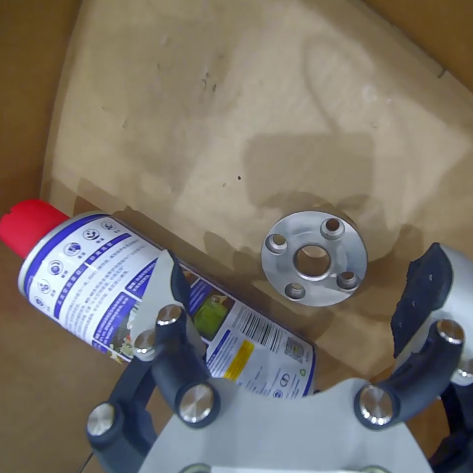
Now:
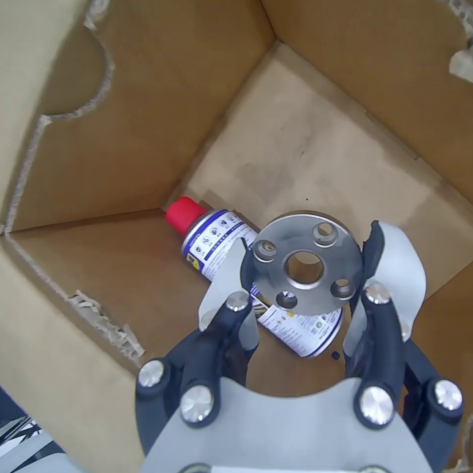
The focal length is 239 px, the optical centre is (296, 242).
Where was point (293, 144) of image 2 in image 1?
[194, 72]
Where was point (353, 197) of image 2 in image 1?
[321, 166]
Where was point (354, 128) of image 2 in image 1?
[310, 19]
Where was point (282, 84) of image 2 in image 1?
out of view
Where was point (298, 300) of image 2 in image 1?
moved
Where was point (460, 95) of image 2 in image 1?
out of view
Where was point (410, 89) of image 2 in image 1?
out of view
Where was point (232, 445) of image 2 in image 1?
on the gripper
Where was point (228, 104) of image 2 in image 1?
[70, 16]
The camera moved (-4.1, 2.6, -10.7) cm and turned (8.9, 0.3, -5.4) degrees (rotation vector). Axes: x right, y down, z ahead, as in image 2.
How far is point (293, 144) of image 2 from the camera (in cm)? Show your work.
In image 1: (194, 72)
Lens distortion: too large to triangulate
Depth ≈ 23.4 cm
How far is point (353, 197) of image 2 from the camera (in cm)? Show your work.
In image 1: (321, 166)
Lens distortion: small
Without the rotation = (321, 166) rotated by (-8.9, -0.3, 5.4) degrees = (324, 208)
Disparity in x = 324 - 353 = -29 px
Pixels from centre = 324 - 296 = 28 px
Depth = (focal length × move right - pixels from centre × move ahead) / disparity = (239 × (-4.1) - 28 × (-10.7)) / (-29) = (-979.9 - (-299.6)) / (-29) = -680.3 / (-29) = 23.5 cm
